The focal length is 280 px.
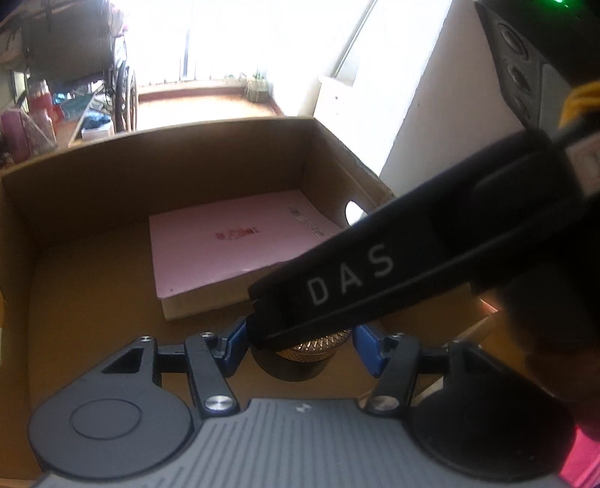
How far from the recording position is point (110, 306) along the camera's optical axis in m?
0.20

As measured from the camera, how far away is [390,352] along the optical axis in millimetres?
97

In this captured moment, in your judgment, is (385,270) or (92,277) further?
(92,277)

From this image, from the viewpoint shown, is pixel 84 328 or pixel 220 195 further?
pixel 220 195

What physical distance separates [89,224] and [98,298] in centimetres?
9.2

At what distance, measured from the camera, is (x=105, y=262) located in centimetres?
22.1

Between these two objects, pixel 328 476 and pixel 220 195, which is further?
pixel 220 195

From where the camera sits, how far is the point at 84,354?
16.2 centimetres

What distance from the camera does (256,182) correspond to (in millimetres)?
312

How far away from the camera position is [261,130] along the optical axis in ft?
0.92

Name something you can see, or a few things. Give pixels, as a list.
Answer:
- wheelchair (75, 56)
- round black jar (293, 366)
- open cardboard box (150, 176)

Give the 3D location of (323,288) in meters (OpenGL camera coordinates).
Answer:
(0.006, -0.010, -0.080)

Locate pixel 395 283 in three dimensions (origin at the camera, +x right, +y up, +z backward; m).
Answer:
(0.022, -0.008, -0.065)

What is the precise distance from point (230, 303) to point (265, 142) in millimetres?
178

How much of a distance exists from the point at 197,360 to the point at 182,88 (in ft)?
7.93

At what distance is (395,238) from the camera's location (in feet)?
0.21

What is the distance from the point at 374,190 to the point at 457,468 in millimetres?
235

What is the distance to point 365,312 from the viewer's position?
0.231 feet
